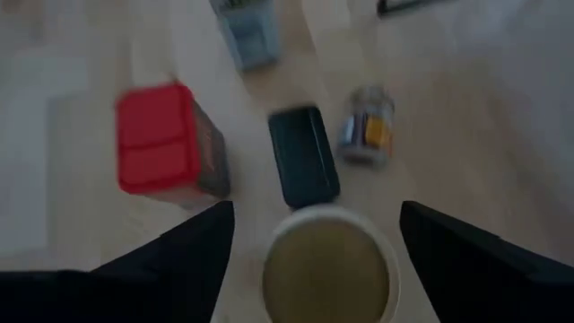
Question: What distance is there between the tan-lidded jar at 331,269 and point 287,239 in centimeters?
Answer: 2.2 centimetres

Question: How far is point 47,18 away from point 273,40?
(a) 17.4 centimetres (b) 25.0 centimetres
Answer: b

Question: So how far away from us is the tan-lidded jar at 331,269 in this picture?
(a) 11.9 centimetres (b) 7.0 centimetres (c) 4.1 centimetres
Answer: a

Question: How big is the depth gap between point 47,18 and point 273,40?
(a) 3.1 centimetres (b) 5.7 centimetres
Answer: b

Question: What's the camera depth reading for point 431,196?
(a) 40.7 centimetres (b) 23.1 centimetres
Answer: b

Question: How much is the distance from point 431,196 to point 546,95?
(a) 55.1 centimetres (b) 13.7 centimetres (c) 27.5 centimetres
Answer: b

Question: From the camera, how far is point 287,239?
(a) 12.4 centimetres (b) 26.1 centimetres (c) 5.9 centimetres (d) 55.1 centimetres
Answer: a

